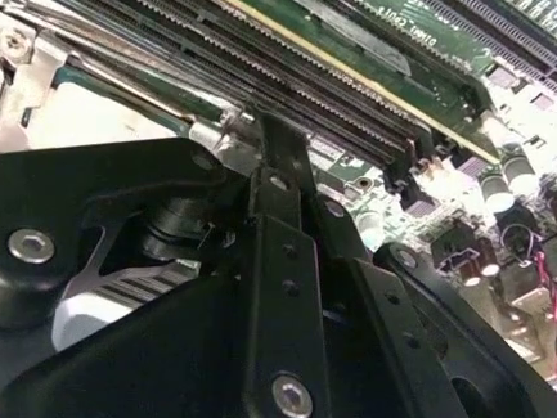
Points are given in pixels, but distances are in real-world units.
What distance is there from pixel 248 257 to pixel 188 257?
3.3 cm

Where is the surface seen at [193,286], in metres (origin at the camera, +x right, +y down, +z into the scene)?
(-0.014, 0.013, 0.086)

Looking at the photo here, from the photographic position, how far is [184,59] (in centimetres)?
13.9

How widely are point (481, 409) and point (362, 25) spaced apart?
9.1 cm

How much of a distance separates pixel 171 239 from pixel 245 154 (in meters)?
0.051

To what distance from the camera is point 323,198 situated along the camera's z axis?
134 millimetres

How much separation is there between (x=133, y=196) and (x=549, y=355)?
0.529ft

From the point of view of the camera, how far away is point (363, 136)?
0.506 ft

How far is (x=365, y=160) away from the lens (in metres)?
0.159

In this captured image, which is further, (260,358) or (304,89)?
(304,89)

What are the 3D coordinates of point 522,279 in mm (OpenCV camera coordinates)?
(86, 25, 188)

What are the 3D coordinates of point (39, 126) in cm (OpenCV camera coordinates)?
(-7.5, -2.6, 15.3)

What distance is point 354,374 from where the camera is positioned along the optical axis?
0.086 metres

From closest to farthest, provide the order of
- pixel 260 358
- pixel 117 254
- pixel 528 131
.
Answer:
pixel 260 358, pixel 117 254, pixel 528 131

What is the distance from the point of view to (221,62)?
0.454ft

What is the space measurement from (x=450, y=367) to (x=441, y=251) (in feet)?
0.280

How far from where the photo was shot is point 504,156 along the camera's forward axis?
161 millimetres

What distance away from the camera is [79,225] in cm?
7.9

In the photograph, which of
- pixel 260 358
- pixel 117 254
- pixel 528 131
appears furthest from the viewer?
pixel 528 131

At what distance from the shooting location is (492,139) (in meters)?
0.134

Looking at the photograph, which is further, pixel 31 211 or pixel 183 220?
pixel 183 220

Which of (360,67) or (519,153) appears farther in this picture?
(519,153)

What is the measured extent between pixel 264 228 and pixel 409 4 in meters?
0.073
